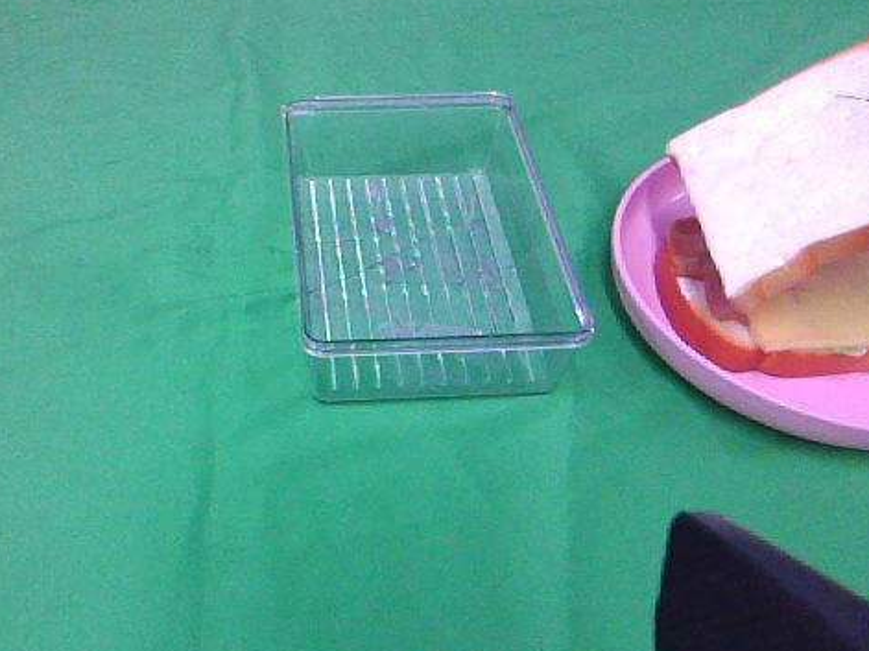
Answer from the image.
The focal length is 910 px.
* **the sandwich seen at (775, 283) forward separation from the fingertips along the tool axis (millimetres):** 308
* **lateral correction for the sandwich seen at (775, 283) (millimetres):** 227 to the right
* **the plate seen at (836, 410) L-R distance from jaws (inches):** 10 to the right
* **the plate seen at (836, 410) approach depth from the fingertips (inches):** 12
